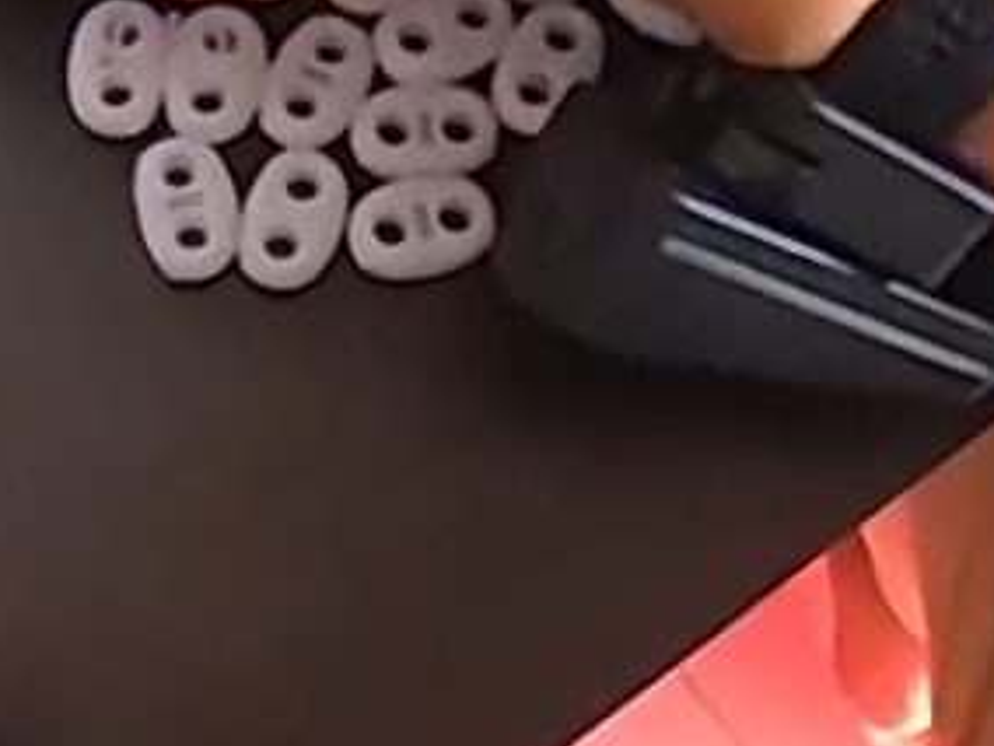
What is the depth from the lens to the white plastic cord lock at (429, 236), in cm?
30.2
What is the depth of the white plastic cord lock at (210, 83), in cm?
30.6
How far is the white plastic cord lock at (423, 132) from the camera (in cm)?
30.4
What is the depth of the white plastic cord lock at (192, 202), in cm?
30.3
